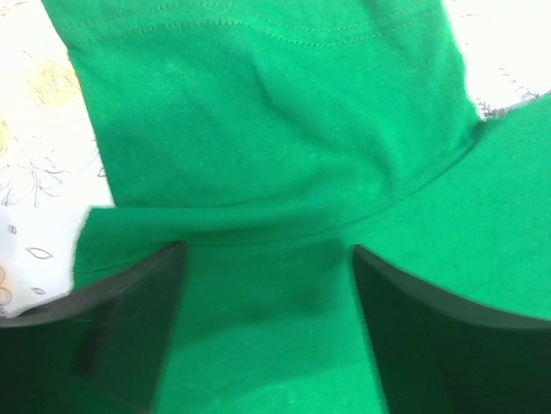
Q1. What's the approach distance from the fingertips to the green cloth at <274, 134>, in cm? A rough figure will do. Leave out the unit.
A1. 3

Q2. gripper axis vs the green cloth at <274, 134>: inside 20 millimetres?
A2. no

